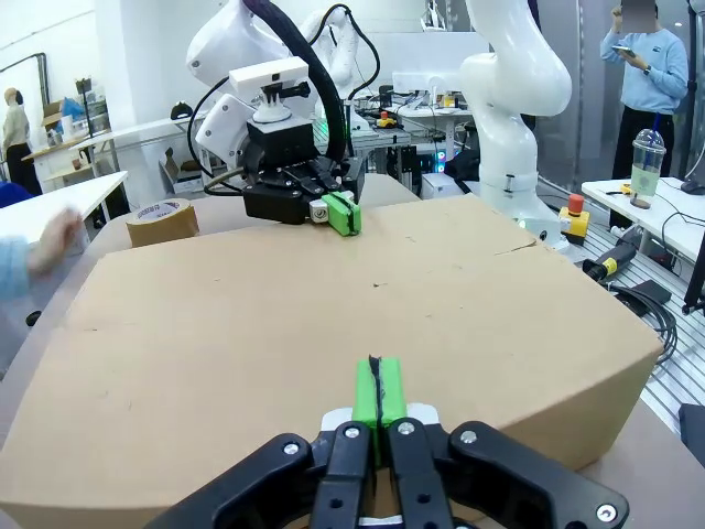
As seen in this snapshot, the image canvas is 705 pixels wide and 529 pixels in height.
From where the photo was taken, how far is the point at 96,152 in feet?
9.849

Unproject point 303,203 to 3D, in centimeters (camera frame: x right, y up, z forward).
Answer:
(-3.9, 5.5, 33.1)

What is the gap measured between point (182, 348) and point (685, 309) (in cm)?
63.3

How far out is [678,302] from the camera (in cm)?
56.8

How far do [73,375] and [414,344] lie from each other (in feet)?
0.617

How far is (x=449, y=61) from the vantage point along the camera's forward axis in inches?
76.38

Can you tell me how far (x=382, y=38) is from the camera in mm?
2158

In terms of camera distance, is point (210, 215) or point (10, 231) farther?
point (10, 231)

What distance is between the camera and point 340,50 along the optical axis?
5.952 feet

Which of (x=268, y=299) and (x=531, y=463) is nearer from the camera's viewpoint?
(x=531, y=463)

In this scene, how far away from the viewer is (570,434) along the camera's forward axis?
17.3cm

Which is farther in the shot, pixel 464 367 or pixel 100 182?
pixel 100 182

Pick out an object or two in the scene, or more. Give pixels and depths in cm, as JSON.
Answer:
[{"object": "tape roll", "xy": [162, 220], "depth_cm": 54.3}]

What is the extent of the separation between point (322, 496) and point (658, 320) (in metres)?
0.671

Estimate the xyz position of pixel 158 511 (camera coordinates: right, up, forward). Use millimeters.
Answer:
(-72, -91, 118)

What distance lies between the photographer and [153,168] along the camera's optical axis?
3.284 metres

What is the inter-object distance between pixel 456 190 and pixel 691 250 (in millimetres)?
1470

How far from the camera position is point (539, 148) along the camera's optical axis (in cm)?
349.4
